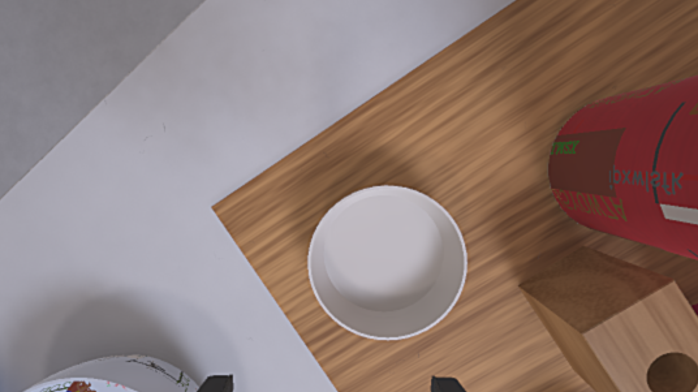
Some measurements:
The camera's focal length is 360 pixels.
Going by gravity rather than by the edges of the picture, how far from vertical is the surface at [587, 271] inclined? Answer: Around 0 deg
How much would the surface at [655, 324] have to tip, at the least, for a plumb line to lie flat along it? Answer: Around 90 deg
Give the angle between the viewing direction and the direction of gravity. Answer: Around 6 deg
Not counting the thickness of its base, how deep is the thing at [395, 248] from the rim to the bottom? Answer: Around 2 centimeters
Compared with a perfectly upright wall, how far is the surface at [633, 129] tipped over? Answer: Around 0 deg
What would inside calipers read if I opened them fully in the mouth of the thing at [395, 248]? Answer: Around 8 centimeters
